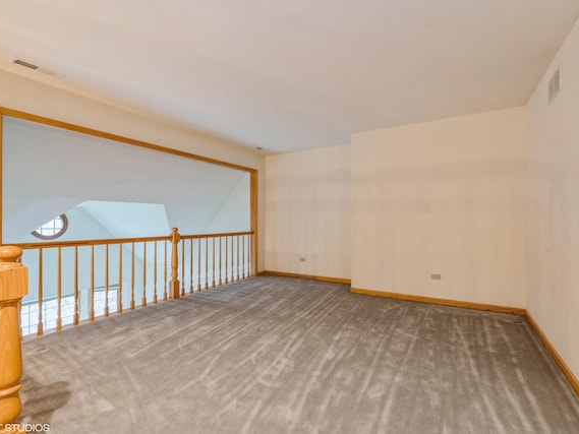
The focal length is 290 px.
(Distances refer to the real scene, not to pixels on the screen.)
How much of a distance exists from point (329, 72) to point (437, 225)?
242 cm

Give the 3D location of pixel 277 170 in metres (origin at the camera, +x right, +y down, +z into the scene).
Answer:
(-0.23, -0.92, 5.69)

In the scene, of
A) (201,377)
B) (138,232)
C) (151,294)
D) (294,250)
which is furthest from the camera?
(151,294)

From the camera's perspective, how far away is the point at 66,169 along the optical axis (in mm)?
3815

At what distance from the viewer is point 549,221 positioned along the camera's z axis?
7.97 feet

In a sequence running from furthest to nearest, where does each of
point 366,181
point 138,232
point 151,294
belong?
point 151,294 → point 138,232 → point 366,181

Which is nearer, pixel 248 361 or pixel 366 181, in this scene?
pixel 248 361

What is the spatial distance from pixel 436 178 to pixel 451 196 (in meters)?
0.30

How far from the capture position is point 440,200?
374 cm

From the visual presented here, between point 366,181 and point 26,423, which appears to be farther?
point 366,181

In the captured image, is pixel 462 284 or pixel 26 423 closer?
pixel 26 423

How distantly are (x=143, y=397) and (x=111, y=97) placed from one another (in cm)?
289

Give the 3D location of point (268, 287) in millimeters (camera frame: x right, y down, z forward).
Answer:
(-337, 1123, 4655)

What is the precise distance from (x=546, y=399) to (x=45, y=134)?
4992 mm

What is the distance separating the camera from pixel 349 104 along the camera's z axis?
3272 millimetres

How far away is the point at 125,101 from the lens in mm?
3204

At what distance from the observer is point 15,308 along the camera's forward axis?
45.2 inches

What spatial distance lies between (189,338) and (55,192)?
3019 millimetres

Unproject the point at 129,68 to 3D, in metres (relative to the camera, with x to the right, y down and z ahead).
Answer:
(-1.36, -1.27, 2.50)

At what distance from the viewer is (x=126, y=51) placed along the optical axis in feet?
7.37

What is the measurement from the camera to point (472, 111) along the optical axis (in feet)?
11.4

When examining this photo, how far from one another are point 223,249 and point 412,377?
5429 mm

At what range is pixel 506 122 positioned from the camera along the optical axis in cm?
337
